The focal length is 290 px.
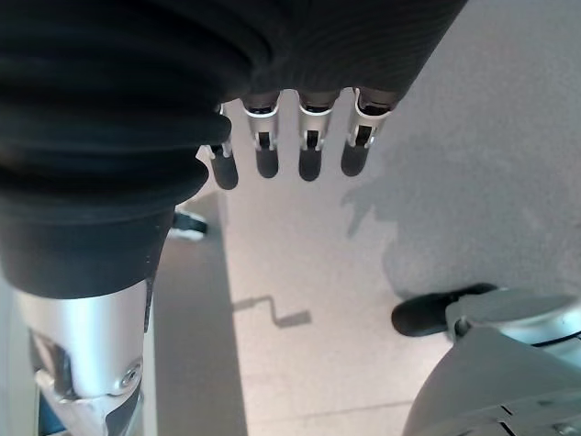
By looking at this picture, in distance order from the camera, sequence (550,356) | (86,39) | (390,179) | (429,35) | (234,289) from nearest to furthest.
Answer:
(86,39) < (429,35) < (550,356) < (390,179) < (234,289)

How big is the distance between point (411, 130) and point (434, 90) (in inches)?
3.66

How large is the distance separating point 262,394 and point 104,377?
1.897 feet

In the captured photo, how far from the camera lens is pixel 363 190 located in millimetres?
624

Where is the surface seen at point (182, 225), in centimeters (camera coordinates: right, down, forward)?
(-23.4, 1.6, 61.4)

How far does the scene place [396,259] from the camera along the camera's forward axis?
572 mm

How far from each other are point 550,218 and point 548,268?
8.6 cm

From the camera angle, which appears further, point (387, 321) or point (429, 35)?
point (387, 321)

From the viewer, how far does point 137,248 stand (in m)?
0.067

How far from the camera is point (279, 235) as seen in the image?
0.670 meters

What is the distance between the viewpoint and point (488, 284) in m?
0.515

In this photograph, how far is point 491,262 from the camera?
20.48 inches

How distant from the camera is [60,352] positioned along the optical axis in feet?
0.325

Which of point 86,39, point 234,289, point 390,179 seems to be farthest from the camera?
point 234,289

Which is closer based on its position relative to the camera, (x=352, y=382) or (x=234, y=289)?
(x=352, y=382)

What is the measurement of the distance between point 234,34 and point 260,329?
2.150ft

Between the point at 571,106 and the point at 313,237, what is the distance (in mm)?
513

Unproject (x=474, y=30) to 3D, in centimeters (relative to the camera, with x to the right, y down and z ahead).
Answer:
(37.2, -37.7, 62.0)

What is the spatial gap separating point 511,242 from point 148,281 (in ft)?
1.980

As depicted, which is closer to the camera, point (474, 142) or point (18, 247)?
point (18, 247)

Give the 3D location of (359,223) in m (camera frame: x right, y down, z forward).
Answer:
(0.143, 0.012, 0.611)

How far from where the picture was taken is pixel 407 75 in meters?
0.082

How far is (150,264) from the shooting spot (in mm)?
79
